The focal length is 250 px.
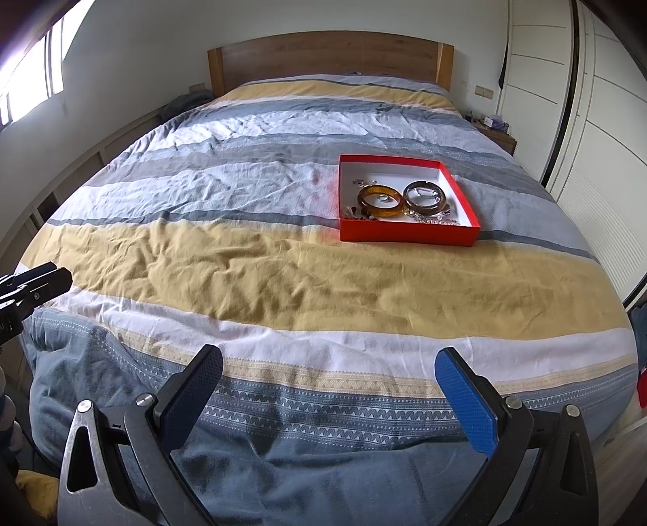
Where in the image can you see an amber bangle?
[380,200]

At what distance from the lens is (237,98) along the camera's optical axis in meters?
1.186

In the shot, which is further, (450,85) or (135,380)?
(450,85)

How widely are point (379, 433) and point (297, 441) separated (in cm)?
6.9

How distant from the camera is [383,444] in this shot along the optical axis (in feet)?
0.562

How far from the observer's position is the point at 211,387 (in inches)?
3.42

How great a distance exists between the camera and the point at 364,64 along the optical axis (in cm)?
129.1

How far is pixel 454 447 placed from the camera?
15.9cm

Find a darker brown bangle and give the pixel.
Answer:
(426,197)

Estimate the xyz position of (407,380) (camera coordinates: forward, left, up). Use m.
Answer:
(0.197, -0.068, -0.092)

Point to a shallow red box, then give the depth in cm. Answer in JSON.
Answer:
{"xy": [409, 232], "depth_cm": 31.8}

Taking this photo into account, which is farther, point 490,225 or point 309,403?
point 490,225

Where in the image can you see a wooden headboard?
(330, 56)

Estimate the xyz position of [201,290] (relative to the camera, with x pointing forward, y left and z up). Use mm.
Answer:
(275, 154, -18)

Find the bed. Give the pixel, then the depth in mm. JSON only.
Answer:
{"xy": [282, 275], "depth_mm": 295}

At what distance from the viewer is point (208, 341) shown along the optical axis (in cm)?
23.5

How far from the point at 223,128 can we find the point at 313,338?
35.67 inches

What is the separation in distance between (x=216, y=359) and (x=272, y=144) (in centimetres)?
64.3

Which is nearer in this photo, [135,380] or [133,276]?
[135,380]

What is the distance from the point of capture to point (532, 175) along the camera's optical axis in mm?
1141

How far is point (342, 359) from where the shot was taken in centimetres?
21.7

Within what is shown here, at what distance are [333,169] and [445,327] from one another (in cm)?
37.0
